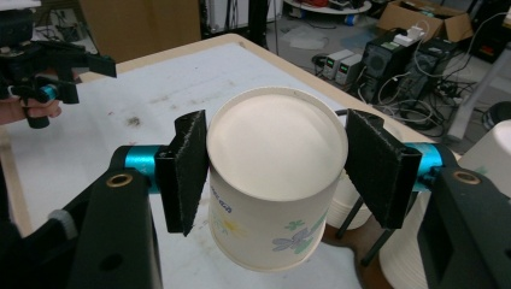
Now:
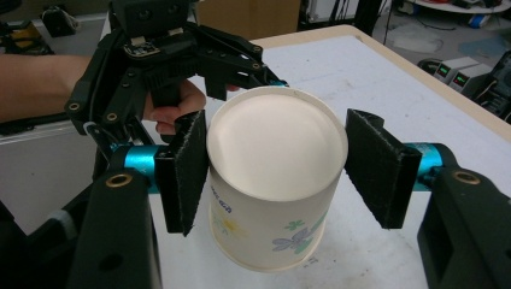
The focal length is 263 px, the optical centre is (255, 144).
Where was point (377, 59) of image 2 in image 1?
[255, 60]
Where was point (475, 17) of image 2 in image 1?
[348, 17]
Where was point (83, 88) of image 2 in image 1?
out of view
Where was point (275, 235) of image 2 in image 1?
moved
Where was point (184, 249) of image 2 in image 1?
hidden
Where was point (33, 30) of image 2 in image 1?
out of view
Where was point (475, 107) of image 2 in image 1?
[328, 87]
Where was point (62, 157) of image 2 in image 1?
out of view
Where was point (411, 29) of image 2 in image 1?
[302, 30]
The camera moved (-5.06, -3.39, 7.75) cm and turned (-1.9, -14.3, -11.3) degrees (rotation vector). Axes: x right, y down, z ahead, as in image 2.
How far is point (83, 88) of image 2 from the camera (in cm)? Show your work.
Same point in image 1: out of view, so can't triangulate
Depth ≈ 14.8 cm
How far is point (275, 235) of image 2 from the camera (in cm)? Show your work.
Same point in image 1: it moved, so can't triangulate
Depth ≈ 10.1 cm
